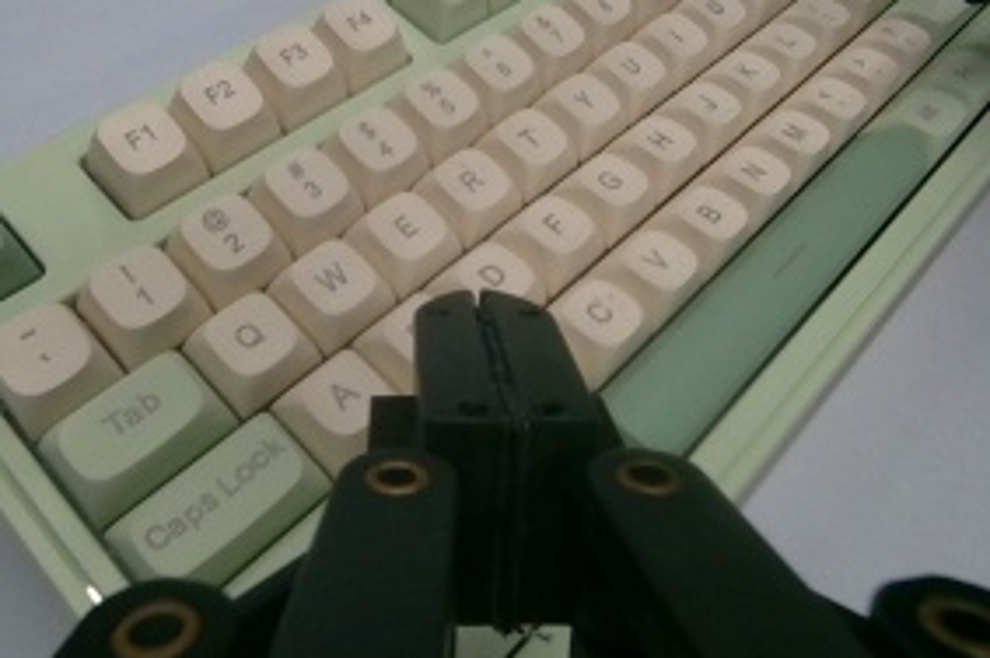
How much distance separates the camera from the key located at (407, 232)?
A. 4 in
B. 6 in
B
Determine whether the key located at (407, 232) is wider than 2 in.
A. No
B. Yes
A
